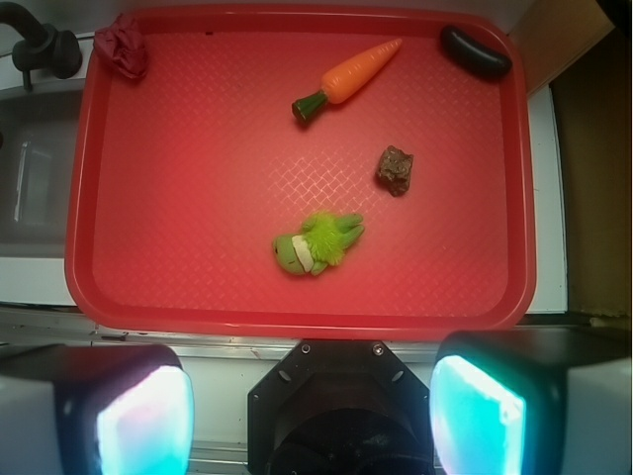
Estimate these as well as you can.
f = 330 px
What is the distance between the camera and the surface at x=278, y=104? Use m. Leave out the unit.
0.304
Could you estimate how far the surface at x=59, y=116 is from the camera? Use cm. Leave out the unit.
31.4
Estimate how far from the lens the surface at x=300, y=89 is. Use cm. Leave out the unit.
30.4
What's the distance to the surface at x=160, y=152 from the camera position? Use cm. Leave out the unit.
30.2
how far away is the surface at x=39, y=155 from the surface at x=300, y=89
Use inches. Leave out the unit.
10.8
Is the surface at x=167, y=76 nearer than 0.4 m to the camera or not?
yep
